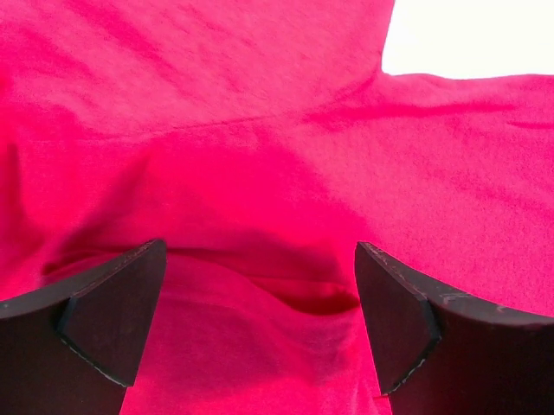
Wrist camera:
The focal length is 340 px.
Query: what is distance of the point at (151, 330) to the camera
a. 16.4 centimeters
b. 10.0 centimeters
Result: a
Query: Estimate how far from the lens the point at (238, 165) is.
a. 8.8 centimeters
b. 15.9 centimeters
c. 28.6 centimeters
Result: b
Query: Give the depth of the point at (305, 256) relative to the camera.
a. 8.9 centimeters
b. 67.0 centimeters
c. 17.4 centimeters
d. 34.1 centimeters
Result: c
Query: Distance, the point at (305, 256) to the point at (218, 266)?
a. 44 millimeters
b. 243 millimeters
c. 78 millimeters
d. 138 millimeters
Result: a
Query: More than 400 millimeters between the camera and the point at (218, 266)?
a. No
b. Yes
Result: a
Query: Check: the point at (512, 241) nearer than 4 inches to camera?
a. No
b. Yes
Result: a
